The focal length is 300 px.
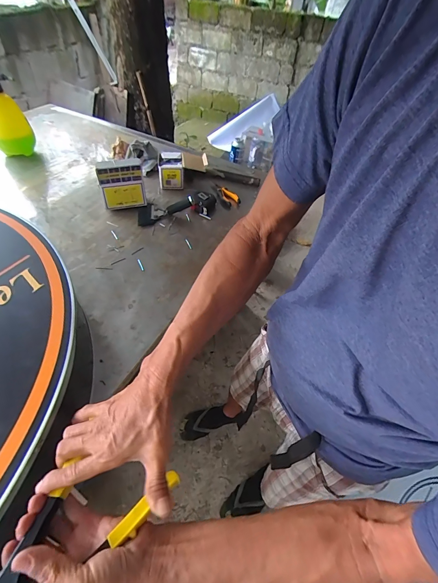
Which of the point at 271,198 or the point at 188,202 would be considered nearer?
the point at 271,198

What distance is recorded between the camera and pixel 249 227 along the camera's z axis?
0.390 meters

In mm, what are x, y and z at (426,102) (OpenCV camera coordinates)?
(127, -116, 185)

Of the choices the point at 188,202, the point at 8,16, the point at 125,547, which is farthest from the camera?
the point at 8,16

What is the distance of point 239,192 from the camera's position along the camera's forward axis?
107.6cm

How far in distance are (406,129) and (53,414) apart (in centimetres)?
47.4

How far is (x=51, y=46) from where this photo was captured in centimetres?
195.5

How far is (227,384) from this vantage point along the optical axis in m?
1.399

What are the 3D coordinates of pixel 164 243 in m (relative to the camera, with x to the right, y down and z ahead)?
(-0.156, -0.138, 0.860)

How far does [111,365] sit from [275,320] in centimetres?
36.1

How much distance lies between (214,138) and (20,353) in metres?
1.710

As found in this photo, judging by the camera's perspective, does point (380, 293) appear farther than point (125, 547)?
No

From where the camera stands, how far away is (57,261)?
554 mm

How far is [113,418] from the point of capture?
333mm

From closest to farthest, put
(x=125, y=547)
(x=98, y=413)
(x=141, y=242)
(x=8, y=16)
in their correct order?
1. (x=125, y=547)
2. (x=98, y=413)
3. (x=141, y=242)
4. (x=8, y=16)

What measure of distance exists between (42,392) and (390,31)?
50.1cm

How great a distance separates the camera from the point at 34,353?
0.433 meters

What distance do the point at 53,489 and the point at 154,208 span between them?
80.1 centimetres

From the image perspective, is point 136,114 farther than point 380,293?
Yes

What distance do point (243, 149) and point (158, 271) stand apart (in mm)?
974

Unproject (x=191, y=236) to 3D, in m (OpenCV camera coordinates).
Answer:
(-0.083, -0.164, 0.892)

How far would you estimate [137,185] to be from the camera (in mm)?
911

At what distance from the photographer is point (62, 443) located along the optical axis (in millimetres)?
344
